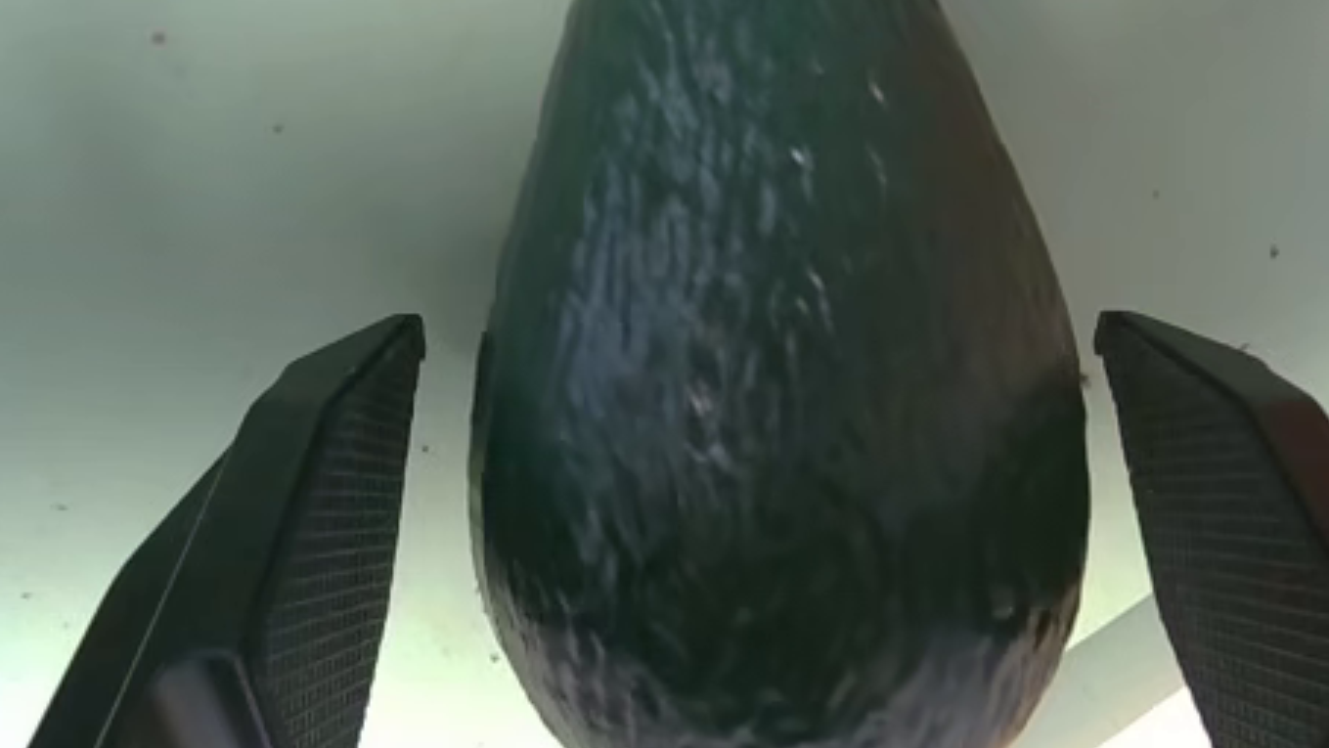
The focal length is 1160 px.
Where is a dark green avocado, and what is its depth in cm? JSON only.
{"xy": [778, 462], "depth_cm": 9.8}
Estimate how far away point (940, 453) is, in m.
0.100
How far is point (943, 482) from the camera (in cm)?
10.0
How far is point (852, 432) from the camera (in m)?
0.098
